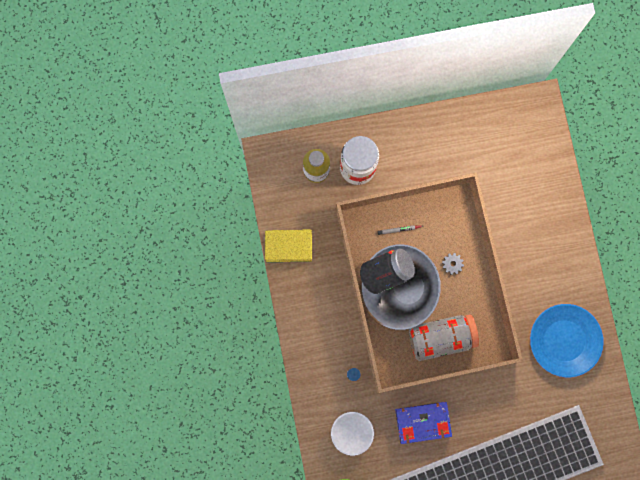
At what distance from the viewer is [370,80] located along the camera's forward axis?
2114mm

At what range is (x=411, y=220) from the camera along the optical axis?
86.82 inches

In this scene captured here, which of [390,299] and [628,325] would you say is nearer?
[390,299]

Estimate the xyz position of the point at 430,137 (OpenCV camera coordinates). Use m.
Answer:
(0.240, -0.222, 2.233)

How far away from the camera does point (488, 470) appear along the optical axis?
2.120m

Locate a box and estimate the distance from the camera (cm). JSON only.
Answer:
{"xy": [423, 422], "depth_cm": 211.8}

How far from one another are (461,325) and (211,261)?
3.607ft

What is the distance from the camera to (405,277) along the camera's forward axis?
2.074m

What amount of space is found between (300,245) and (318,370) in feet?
0.871

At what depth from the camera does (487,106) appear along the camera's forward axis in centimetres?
224.3

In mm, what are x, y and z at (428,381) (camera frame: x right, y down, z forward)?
(220, 287, 2087)

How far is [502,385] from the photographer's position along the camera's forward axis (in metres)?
2.161

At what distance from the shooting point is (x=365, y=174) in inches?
83.09

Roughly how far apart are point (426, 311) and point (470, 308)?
4.41 inches

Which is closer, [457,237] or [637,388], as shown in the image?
[457,237]

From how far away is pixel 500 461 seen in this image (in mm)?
2125

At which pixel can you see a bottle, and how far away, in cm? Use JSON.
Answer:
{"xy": [316, 165], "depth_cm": 210.2}

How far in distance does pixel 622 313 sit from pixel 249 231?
1113 millimetres

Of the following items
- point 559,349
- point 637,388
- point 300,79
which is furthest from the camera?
point 637,388
